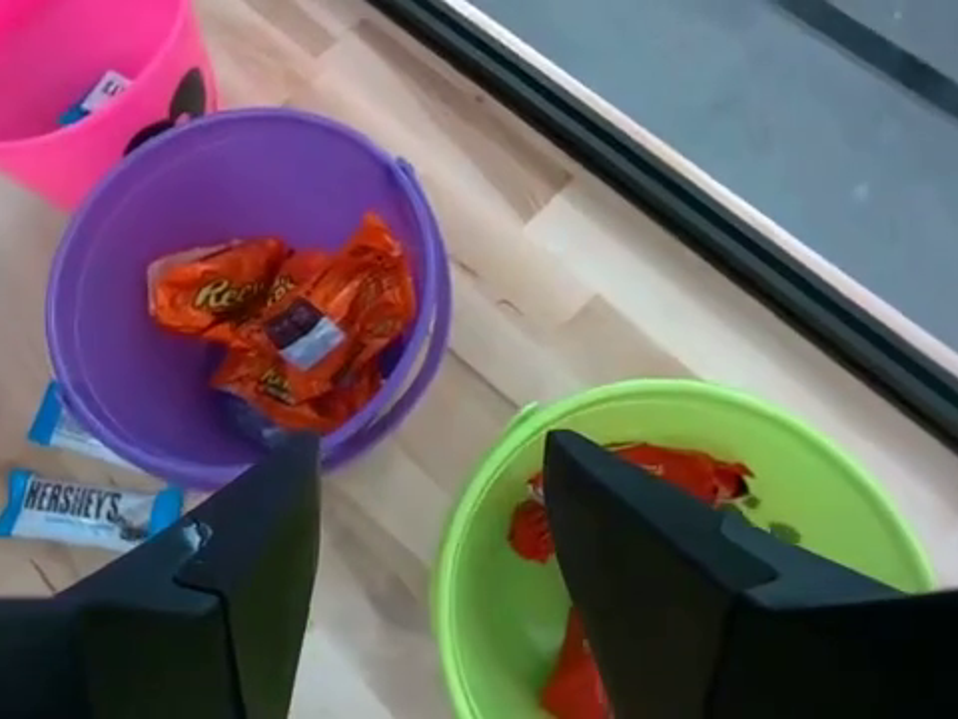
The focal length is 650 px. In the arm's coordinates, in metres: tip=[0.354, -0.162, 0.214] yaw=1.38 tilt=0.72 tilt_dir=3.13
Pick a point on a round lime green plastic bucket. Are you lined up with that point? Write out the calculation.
Round lime green plastic bucket: at (499, 600)
Spot straight below the gripper: (468, 526)
Error right in the image ~ 0.010 m
Error up in the image ~ -0.022 m
Image right, in the arm's axes = (cos(yaw), sin(yaw)) = (cos(1.38), sin(1.38)) = (0.190, 0.982)
Image up, in the arm's axes = (-sin(yaw), cos(yaw)) = (-0.982, 0.190)
Move = error right * image right + error up * image up = 0.010 * (0.190, 0.982) + (-0.022) * (-0.982, 0.190) = (0.024, 0.006) m
Target = tip + move = (0.354, -0.162) + (0.024, 0.006) = (0.378, -0.156) m
Distance to move = sqrt(0.024**2 + 0.006**2) = 0.025 m
Lined up (within 0.02 m)? 0.025 >= 0.02, so no
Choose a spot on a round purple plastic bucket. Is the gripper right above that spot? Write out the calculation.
Round purple plastic bucket: at (256, 172)
Spot straight below the gripper: (468, 526)
Error right in the image ~ -0.088 m
Error up in the image ~ 0.153 m
Image right, in the arm's axes = (cos(yaw), sin(yaw)) = (cos(1.38), sin(1.38)) = (0.190, 0.982)
Image up, in the arm's axes = (-sin(yaw), cos(yaw)) = (-0.982, 0.190)
Move = error right * image right + error up * image up = -0.088 * (0.190, 0.982) + 0.153 * (-0.982, 0.190) = (-0.167, -0.057) m
Target = tip + move = (0.354, -0.162) + (-0.167, -0.057) = (0.187, -0.219) m
Distance to move = sqrt((-0.167)**2 + (-0.057)**2) = 0.176 m
Lined up (within 0.02 m)? 0.176 >= 0.02, so no
